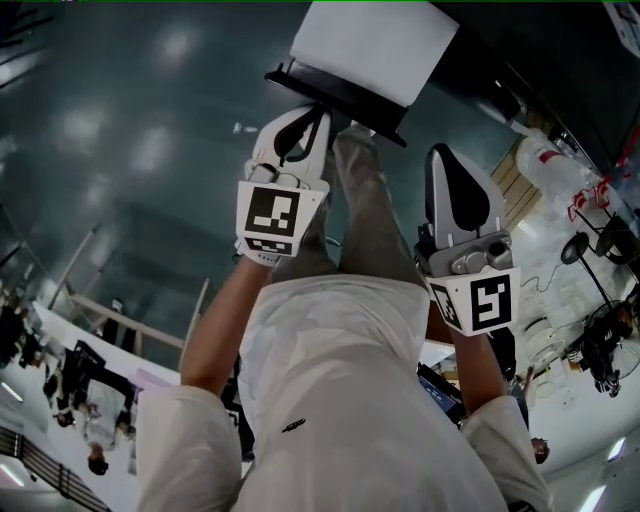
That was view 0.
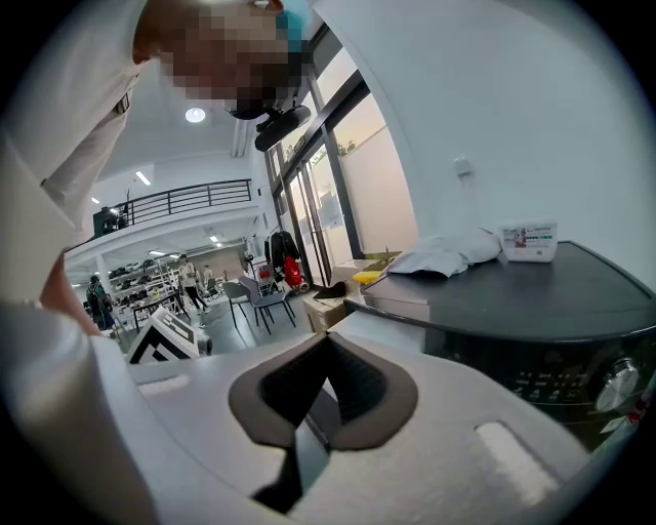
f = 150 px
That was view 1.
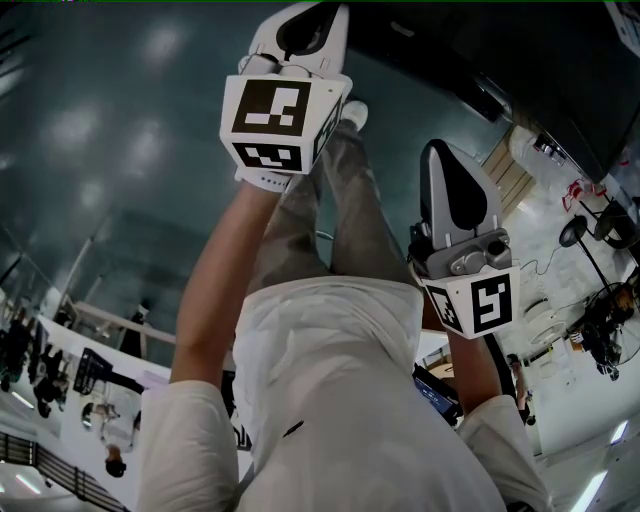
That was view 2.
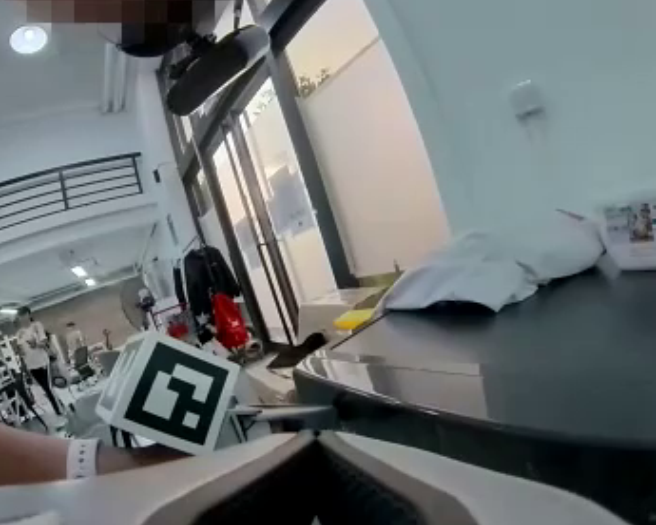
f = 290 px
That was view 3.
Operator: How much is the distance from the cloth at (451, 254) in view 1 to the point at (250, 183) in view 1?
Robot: 5.47 metres.
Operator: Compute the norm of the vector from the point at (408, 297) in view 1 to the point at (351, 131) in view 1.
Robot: 1.98 metres.
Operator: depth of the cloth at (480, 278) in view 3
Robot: 0.32 metres.
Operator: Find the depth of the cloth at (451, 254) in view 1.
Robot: 0.30 metres.
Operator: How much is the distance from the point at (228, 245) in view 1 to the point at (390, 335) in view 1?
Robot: 6.19 metres.
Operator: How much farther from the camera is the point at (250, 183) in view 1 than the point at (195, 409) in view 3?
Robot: 4.22 metres.
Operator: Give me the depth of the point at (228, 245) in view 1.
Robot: 5.16 metres.
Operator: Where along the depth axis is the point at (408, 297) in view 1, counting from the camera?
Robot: 0.28 metres.
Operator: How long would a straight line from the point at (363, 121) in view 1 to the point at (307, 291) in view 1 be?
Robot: 2.97 metres.
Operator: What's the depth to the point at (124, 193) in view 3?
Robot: 4.07 metres.
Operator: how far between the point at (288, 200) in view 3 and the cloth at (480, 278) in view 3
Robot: 1.99 metres.
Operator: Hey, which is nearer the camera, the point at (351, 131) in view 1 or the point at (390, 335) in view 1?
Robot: The point at (390, 335) in view 1.
